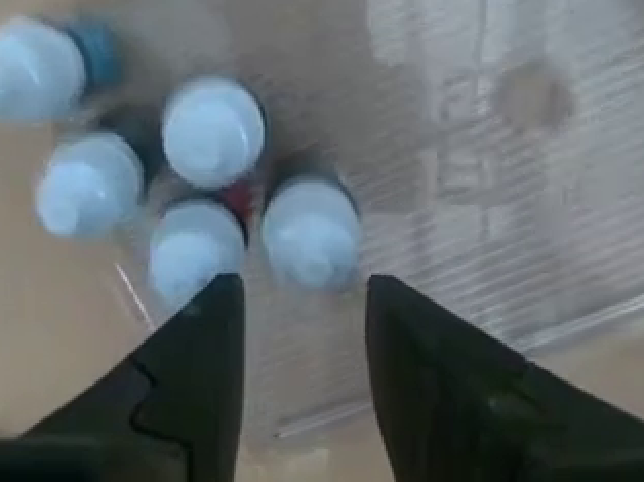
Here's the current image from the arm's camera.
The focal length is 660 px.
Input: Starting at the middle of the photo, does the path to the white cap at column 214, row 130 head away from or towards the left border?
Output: towards
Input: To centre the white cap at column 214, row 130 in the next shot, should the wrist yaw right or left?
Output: left
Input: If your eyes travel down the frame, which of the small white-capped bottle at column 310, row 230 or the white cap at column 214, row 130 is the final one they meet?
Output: the small white-capped bottle
